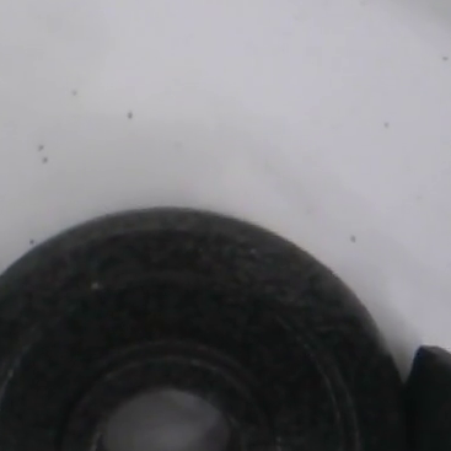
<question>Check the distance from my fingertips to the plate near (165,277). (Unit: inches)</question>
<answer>1.1</answer>
